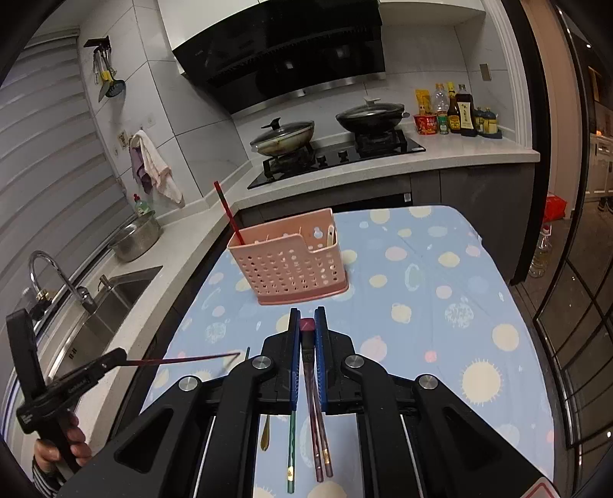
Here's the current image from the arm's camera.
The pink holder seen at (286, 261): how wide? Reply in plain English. The breadth of the pink holder seen at (286, 261) is about 7 inches.
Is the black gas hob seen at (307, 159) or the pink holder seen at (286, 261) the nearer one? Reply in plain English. Of the black gas hob seen at (307, 159) and the pink holder seen at (286, 261), nearest the camera position is the pink holder.
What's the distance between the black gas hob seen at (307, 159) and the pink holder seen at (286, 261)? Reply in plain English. Measured point to point, the black gas hob seen at (307, 159) and the pink holder seen at (286, 261) are 31 inches apart.
